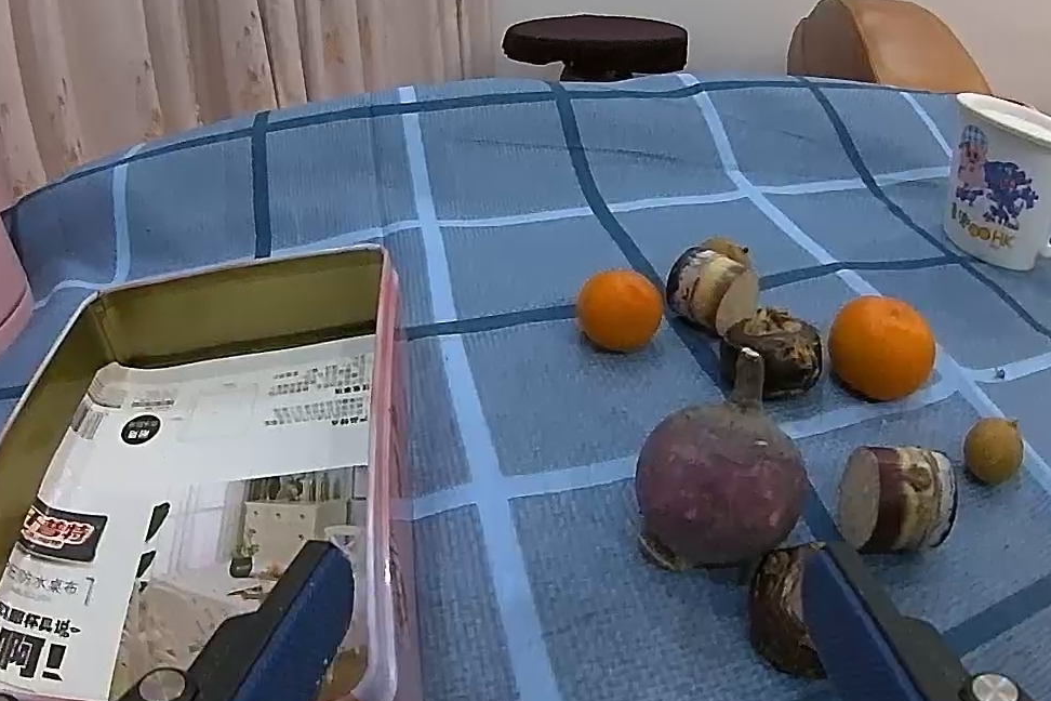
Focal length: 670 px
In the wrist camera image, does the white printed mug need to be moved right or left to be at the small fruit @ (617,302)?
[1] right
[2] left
[2] left
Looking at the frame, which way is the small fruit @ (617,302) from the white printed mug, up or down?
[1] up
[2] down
[2] down
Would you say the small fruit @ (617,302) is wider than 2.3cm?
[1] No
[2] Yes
[2] Yes
